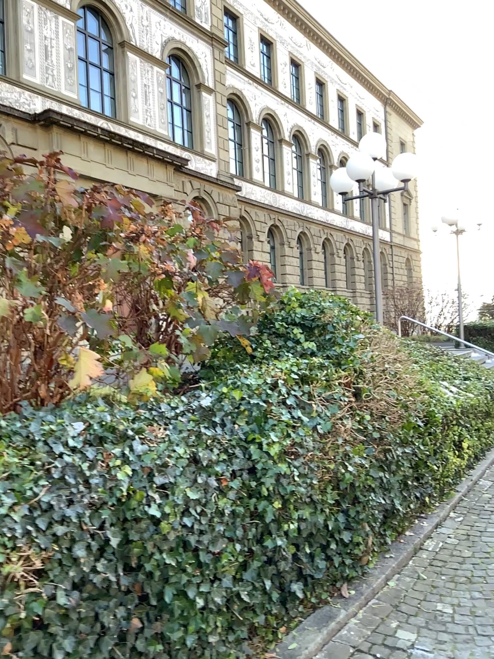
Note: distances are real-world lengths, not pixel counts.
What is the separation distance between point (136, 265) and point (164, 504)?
4.46ft

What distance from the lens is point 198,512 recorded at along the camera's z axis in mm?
2432

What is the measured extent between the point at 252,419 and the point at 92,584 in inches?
51.5

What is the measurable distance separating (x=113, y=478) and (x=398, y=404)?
9.33 ft

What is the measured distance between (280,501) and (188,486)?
74cm

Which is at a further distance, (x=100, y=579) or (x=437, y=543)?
(x=437, y=543)

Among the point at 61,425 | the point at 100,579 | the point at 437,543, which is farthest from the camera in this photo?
the point at 437,543

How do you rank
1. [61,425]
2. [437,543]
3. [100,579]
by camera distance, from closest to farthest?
[100,579]
[61,425]
[437,543]

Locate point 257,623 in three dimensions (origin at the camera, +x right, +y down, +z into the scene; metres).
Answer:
(0.05, 1.45, 2.64)

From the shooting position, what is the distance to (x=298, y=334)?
13.3 ft

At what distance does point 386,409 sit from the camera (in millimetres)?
4066

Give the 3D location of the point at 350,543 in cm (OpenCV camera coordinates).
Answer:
(66, 140, 347)

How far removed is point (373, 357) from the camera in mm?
4367

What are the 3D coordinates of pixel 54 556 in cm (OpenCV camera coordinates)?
(-64, 77, 181)

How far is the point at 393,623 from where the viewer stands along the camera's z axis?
306cm

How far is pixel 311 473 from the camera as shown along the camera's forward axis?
3.12m

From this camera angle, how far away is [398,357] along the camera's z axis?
4.96m

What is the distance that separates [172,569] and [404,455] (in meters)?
2.60

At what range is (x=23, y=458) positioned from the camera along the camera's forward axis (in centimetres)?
199

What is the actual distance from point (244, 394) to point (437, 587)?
1.82 m

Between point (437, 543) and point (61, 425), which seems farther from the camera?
point (437, 543)

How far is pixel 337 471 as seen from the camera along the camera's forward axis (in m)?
3.40
